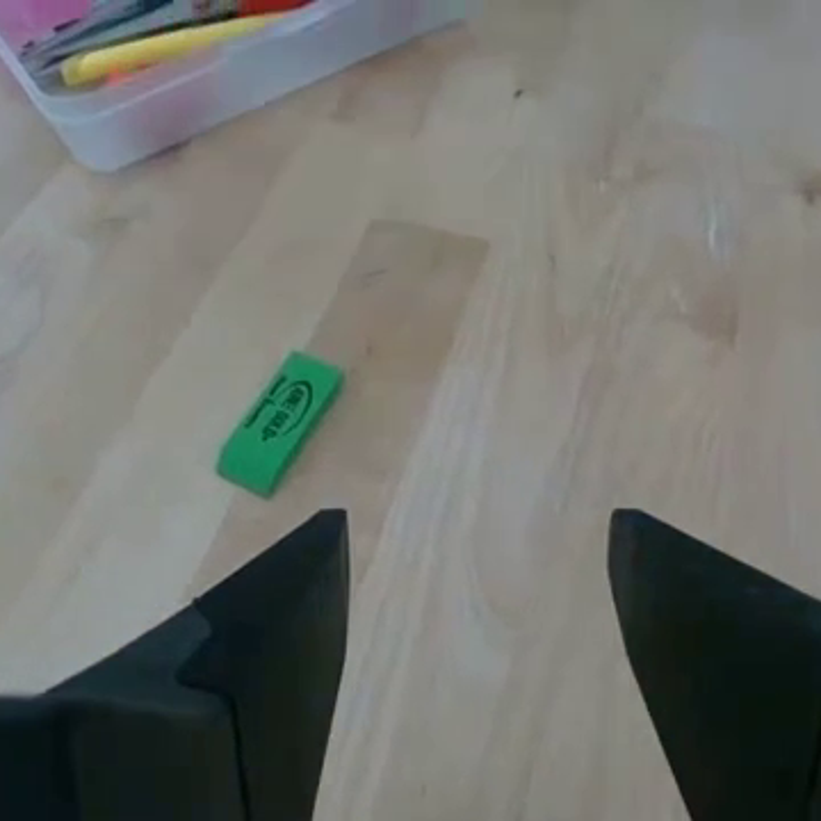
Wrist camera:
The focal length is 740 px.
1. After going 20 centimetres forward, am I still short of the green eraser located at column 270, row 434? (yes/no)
no
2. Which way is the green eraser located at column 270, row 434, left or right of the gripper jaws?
left
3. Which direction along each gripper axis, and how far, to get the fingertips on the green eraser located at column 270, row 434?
left by 5.6 centimetres; down by 2.9 centimetres; forward by 12.0 centimetres
